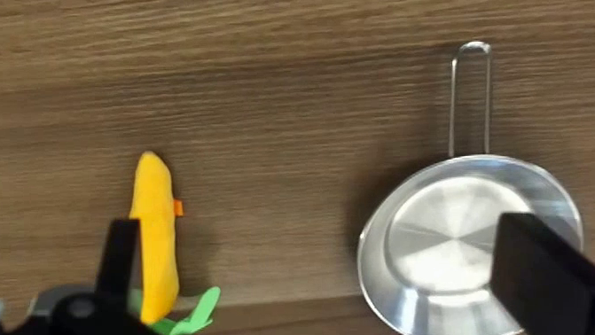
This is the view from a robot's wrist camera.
Question: What distance is there between the carrot plushie at (158, 244) and the pan at (430, 248)?
1: 375 millimetres 2: 176 millimetres
Answer: 2

Question: Depth reading at the carrot plushie at (158, 244)?
1: 179 millimetres 2: 384 millimetres 3: 825 millimetres
Answer: 2

Question: camera to the pan at (430, 248) longer than camera to the spot at pixel (232, 4)?
1: No 2: Yes
Answer: 2

Question: What's the camera's distance to the spot at pixel (376, 216)?
1: 411 millimetres 2: 588 millimetres 3: 839 millimetres 4: 1199 millimetres
Answer: 1

Question: how far away is the spot at pixel (8, 296) from the camera in this shot
1: 445 millimetres 2: 968 millimetres 3: 657 millimetres 4: 1428 millimetres
Answer: 1

Question: Depth estimate for the spot at pixel (5, 136), please.
1: 110 millimetres 2: 169 millimetres 3: 260 millimetres 4: 399 millimetres
Answer: 4

Question: What depth would a depth sensor at the camera report for the spot at pixel (473, 201)?
1: 425 millimetres 2: 262 millimetres
Answer: 1

Question: is the spot at pixel (311, 197) closer than 700 millimetres to the camera
1: No 2: Yes
Answer: 2

